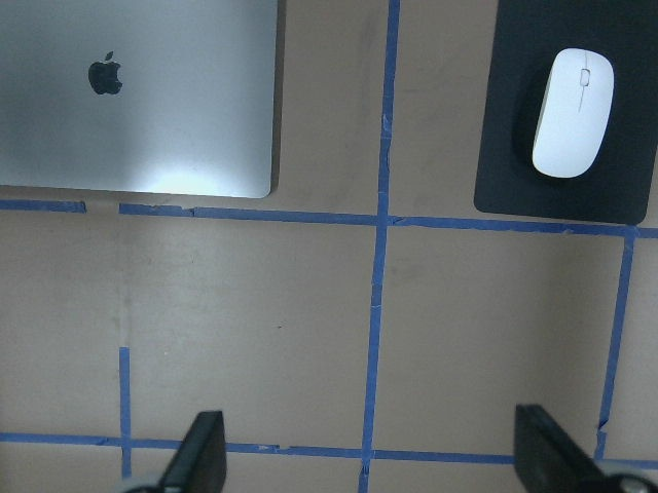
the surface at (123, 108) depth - 43.4 centimeters
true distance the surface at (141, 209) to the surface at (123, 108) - 9.3 centimeters
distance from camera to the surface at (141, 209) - 45.5 centimeters
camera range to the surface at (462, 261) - 46.0 centimeters
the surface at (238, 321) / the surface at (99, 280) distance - 14.0 centimeters
